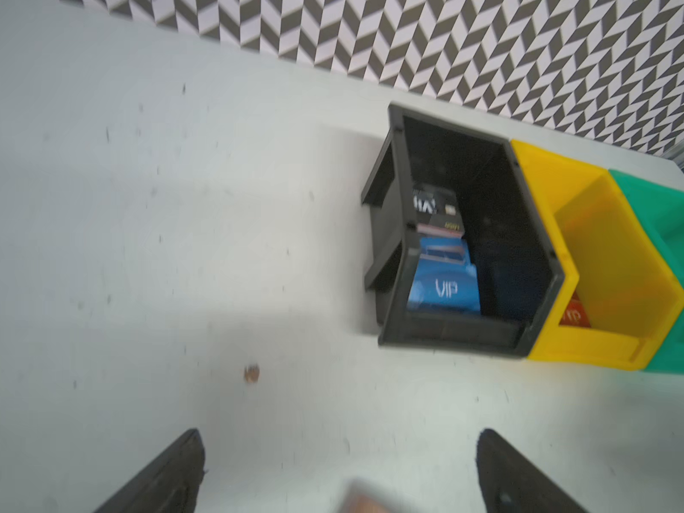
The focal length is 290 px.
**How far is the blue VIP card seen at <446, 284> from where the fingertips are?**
Approx. 0.181 m

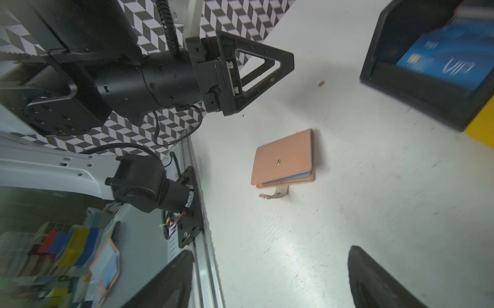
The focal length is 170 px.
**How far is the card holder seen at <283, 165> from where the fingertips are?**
Approx. 0.163 m

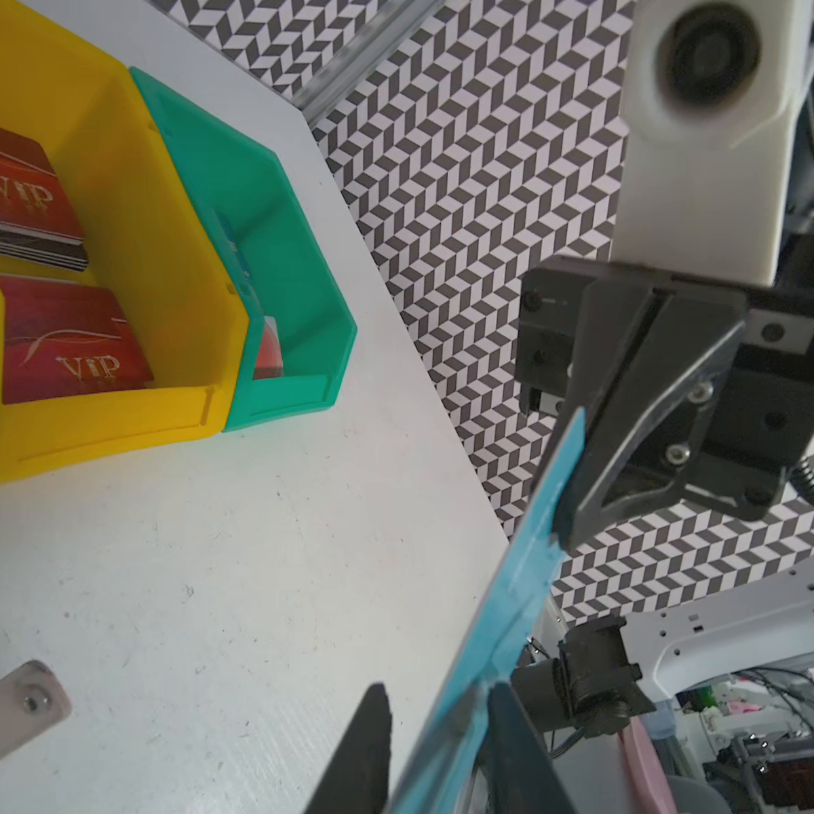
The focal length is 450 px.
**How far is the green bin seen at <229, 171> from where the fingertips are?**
Approx. 0.360 m

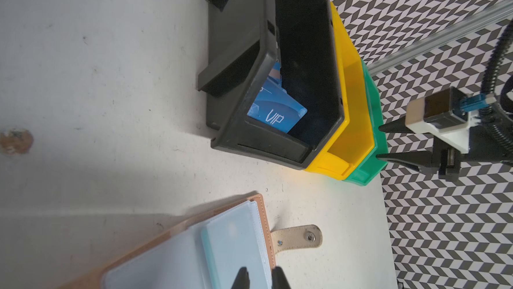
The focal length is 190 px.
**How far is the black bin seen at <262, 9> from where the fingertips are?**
Approx. 0.139 m

